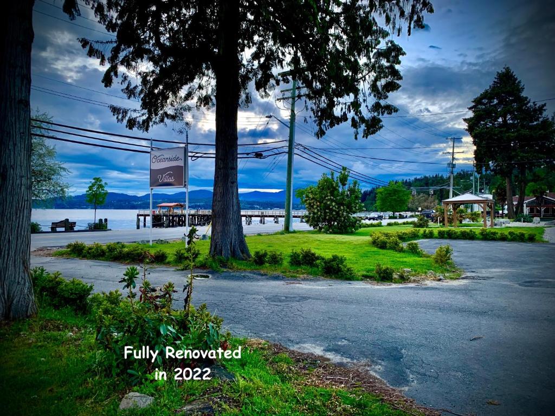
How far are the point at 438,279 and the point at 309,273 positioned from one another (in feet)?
13.0

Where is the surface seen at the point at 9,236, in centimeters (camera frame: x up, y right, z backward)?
(-44, -414, -476)

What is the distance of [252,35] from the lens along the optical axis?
1209cm

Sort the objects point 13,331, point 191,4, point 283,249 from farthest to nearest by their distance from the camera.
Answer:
point 283,249 > point 191,4 > point 13,331

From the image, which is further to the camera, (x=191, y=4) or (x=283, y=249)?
(x=283, y=249)

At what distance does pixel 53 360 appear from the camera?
3447 millimetres

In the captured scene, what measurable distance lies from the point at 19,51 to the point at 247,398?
605cm

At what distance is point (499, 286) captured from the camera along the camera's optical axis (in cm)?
852

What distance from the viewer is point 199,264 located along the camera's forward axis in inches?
425

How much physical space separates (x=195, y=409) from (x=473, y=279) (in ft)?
31.8

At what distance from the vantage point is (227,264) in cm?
1084

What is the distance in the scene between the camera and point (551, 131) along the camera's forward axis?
135 feet

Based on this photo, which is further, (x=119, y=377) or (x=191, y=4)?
(x=191, y=4)

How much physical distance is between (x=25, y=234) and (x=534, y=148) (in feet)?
186

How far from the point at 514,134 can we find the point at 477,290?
1850 inches

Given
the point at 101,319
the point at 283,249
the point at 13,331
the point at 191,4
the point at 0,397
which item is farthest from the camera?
the point at 283,249

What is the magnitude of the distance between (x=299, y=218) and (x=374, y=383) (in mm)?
63852

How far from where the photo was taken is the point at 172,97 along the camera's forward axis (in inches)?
540

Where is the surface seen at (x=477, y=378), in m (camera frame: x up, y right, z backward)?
(-1.91, 2.24, -3.45)

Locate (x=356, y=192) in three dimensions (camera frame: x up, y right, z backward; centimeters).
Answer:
(136, 676, -2623)

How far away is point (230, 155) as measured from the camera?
11.9 metres

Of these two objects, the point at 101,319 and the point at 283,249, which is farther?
the point at 283,249

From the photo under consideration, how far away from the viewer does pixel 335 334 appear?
4832 mm
